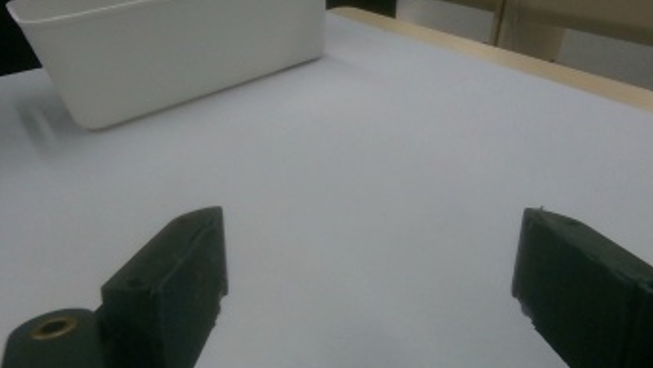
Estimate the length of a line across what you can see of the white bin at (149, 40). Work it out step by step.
Physical size ≈ 25.2 cm
Edge pixels: (45, 65), (323, 17)
Apparent size = sqrt((323 - 45)^2 + (65 - 17)^2) = 282 px
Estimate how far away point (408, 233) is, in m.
0.245
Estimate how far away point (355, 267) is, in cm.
22.7
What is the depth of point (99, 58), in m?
0.325
